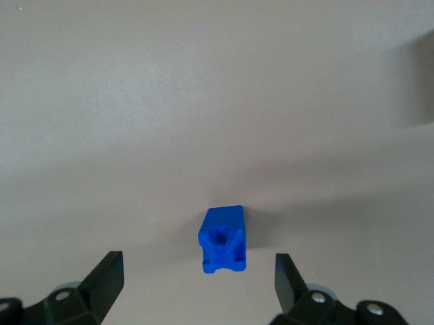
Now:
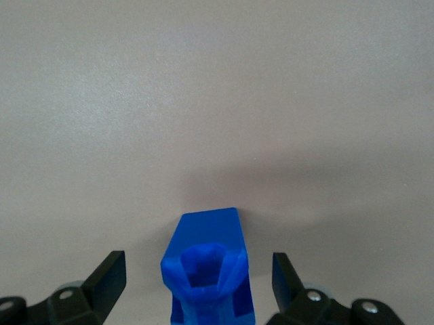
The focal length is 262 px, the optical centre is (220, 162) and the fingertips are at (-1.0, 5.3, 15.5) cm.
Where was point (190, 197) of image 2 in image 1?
[214, 194]
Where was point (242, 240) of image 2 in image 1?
[243, 225]
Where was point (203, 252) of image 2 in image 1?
[220, 230]
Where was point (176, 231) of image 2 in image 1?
[205, 218]
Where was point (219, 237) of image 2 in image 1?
[229, 222]
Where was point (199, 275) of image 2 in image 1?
[217, 240]
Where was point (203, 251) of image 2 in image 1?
[220, 230]
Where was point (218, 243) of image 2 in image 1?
[228, 226]
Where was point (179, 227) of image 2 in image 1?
[207, 216]
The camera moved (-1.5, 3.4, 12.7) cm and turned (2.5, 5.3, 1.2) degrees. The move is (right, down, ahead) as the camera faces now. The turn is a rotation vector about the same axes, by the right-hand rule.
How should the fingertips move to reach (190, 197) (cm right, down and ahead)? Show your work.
Same point in image 1: (214, 194)
Lens distortion: small
Corrected for the turn = (214, 194) rotated by (-2.5, -5.3, -1.2) degrees = (190, 206)
Shift in y = 206 − 197 = 9 px, too small to triangulate
Estimated depth ≈ 21.0 cm
Right of the camera = (x − centre x) × depth / focal length = (190 − 220) × 21.0 / 262 = -2.4 cm
Down from the camera = (y − centre y) × depth / focal length = (197 − 162) × 21.0 / 262 = 2.8 cm
From the fingertips = (right, down, depth) − fingertips = (-2.4, 2.8, 21.0) − (-1.0, 5.3, 15.5) = (-1.4, -2.5, 5.5) cm
Between the fingers? no
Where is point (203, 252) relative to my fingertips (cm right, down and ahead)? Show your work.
Same point in image 1: (220, 230)
Lens distortion: small
Corrected for the turn = (220, 230) rotated by (-2.5, -5.3, -1.2) degrees = (197, 243)
Shift in y = 243 − 252 = -9 px, too small to triangulate
Estimated depth ≈ 14.4 cm
Right of the camera = (x − centre x) × depth / focal length = (203 − 220) × 14.4 / 262 = -0.9 cm
Down from the camera = (y − centre y) × depth / focal length = (252 − 162) × 14.4 / 262 = 4.9 cm
From the fingertips = (right, down, depth) − fingertips = (-0.9, 4.9, 14.4) − (-1.0, 5.3, 15.5) = (0.1, -0.4, -1.1) cm
Between the fingers? yes
